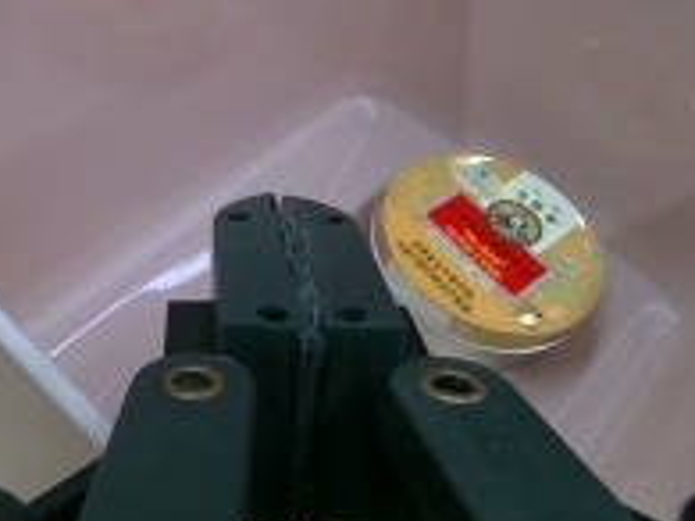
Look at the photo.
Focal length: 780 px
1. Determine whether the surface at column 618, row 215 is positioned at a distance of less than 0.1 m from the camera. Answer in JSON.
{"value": false}
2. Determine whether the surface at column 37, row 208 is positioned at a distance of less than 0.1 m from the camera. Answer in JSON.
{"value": false}
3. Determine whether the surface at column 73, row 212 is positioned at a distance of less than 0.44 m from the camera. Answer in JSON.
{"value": true}
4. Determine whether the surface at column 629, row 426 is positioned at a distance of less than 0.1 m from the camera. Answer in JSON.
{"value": false}
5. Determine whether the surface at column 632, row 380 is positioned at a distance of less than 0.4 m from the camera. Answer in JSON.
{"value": true}
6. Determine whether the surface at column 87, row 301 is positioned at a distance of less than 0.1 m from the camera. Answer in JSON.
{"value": false}
